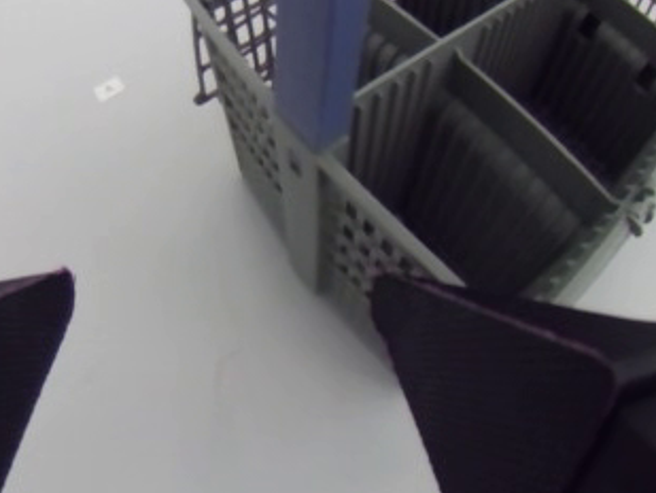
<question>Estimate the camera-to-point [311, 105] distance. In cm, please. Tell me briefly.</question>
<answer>Point [311, 105] has a depth from the camera of 10.7 centimetres.</answer>
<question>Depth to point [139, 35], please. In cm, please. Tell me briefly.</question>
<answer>Point [139, 35] sits 28.9 centimetres from the camera.</answer>
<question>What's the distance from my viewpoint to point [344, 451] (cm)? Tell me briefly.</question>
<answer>Along the camera's viewing axis, point [344, 451] is 19.6 centimetres out.</answer>
